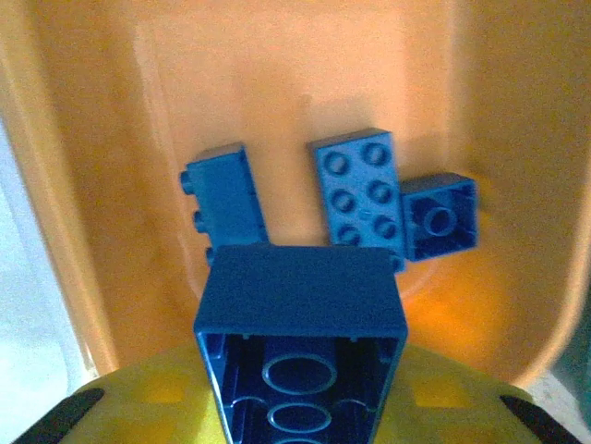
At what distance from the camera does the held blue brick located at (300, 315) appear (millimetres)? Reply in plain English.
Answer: Measured from the camera, the held blue brick located at (300, 315) is 54 mm away.
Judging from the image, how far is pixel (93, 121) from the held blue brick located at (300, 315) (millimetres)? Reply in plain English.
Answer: Taking depth into account, pixel (93, 121) and the held blue brick located at (300, 315) are 99 mm apart.
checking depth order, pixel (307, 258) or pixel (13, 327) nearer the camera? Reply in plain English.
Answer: Of pixel (307, 258) and pixel (13, 327), nearest the camera position is pixel (307, 258).
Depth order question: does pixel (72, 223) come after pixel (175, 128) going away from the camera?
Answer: No.
